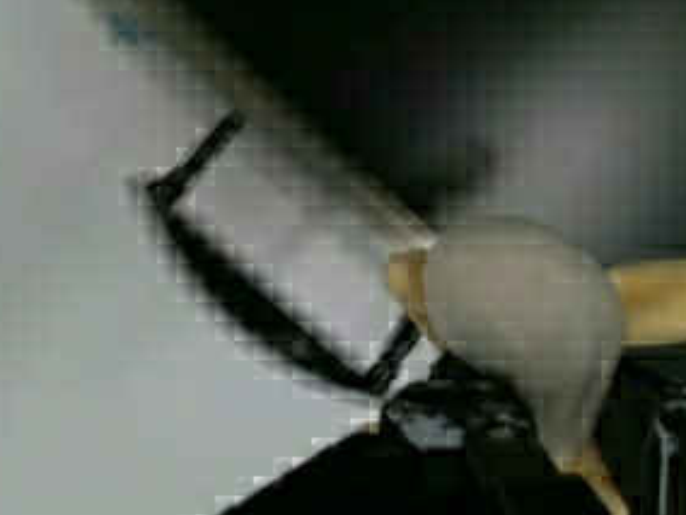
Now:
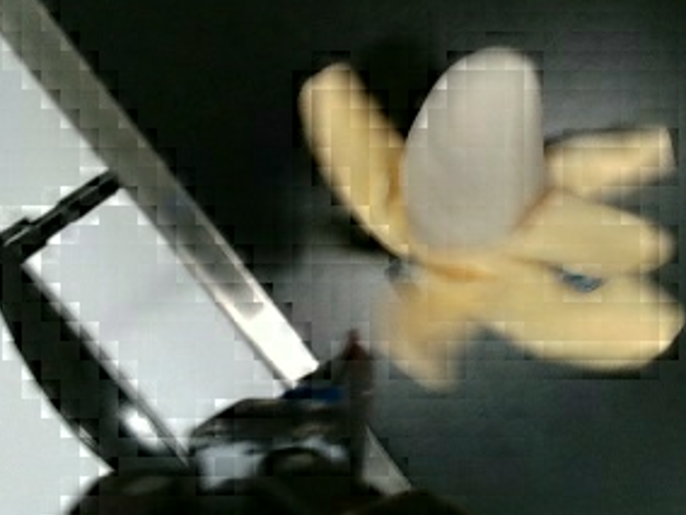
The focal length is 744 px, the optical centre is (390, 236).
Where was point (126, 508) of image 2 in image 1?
on the gripper
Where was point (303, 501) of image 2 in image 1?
on the gripper
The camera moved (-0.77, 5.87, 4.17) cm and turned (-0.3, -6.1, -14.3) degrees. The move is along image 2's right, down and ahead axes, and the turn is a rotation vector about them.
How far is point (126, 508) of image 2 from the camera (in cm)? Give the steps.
In image 1: it moves with the camera, so can't triangulate
Estimated depth ≈ 9.3 cm
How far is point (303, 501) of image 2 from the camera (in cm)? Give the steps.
In image 1: it moves with the camera, so can't triangulate
Estimated depth ≈ 9.7 cm
